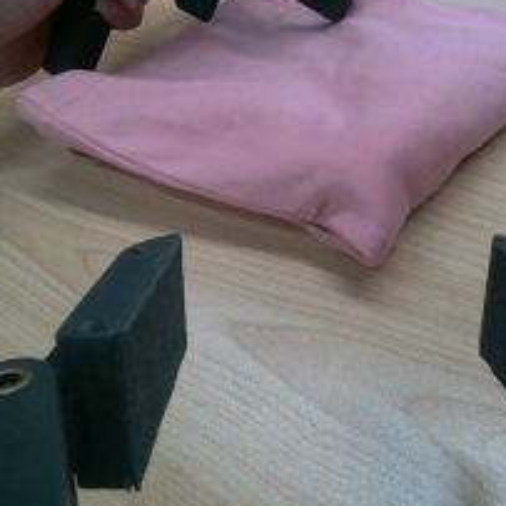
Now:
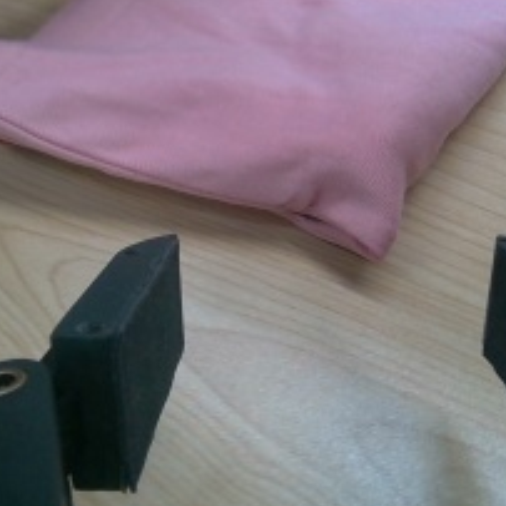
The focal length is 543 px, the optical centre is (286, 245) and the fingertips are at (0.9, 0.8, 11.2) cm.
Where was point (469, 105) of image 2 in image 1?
[492, 122]
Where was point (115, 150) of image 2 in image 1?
[162, 162]
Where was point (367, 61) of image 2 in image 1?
[386, 90]
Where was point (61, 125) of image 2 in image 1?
[122, 140]
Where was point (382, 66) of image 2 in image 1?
[397, 94]
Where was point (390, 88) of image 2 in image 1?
[398, 113]
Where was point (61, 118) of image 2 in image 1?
[123, 134]
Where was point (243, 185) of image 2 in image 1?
[261, 195]
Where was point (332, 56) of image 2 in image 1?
[357, 86]
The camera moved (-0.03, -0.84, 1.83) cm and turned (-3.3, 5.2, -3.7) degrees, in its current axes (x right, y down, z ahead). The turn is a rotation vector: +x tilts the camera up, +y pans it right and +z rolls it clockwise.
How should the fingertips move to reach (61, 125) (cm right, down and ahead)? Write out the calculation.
Same point in image 1: (122, 140)
Lens distortion: too large to triangulate
Depth ~ 16.4 cm
Right of the camera = (x - centre x) * depth / focal length = (61 - 286) * 16.4 / 543 = -6.8 cm
Down from the camera = (y - centre y) * depth / focal length = (125 - 245) * 16.4 / 543 = -3.6 cm
Offset = (right, down, depth) - fingertips = (-6.8, -3.6, 16.4) - (0.9, 0.8, 11.2) = (-7.7, -4.4, 5.2) cm
If I closed now, would that point be between the fingertips? no
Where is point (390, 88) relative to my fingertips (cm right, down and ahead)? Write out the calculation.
Same point in image 1: (398, 113)
Lens distortion: too large to triangulate
Depth ~ 16.4 cm
Right of the camera = (x - centre x) * depth / focal length = (390 - 286) * 16.4 / 543 = 3.1 cm
Down from the camera = (y - centre y) * depth / focal length = (88 - 245) * 16.4 / 543 = -4.7 cm
Offset = (right, down, depth) - fingertips = (3.1, -4.7, 16.4) - (0.9, 0.8, 11.2) = (2.2, -5.5, 5.2) cm
If I closed now, would that point be between the fingertips? no
